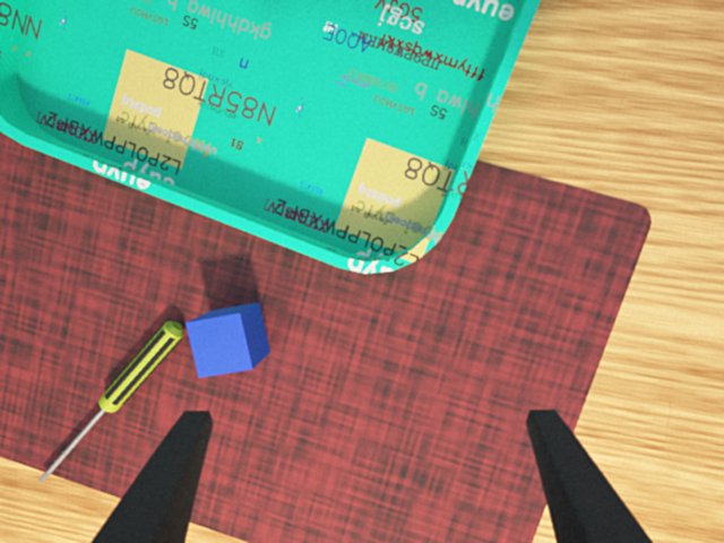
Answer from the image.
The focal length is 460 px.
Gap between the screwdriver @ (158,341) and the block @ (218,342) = 18 millimetres
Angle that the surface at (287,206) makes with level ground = 0°
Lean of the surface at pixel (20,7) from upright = 0°
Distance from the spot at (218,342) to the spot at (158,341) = 50 millimetres
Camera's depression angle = 80°
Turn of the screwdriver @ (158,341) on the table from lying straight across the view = 47°
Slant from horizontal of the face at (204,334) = 0°
